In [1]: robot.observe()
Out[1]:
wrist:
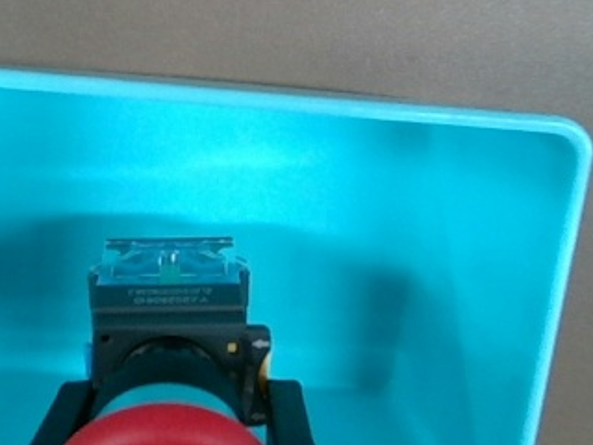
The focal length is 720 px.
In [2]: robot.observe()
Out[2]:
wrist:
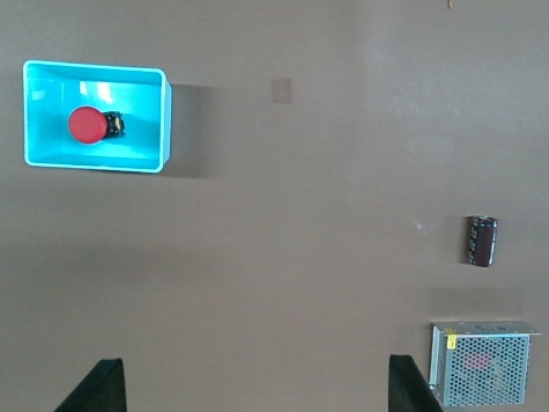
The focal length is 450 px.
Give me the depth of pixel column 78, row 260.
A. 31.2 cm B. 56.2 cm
B. 56.2 cm
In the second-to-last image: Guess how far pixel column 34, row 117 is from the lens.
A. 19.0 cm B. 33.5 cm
A. 19.0 cm
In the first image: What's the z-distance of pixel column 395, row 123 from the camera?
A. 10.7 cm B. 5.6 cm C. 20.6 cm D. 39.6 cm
C. 20.6 cm
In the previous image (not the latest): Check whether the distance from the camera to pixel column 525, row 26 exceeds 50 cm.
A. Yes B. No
B. No
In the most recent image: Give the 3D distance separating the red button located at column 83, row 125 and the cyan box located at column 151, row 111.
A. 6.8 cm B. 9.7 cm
B. 9.7 cm
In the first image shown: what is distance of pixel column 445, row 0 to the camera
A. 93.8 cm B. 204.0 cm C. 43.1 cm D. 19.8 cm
D. 19.8 cm
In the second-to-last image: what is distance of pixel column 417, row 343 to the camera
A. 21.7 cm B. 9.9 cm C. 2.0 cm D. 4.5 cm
A. 21.7 cm
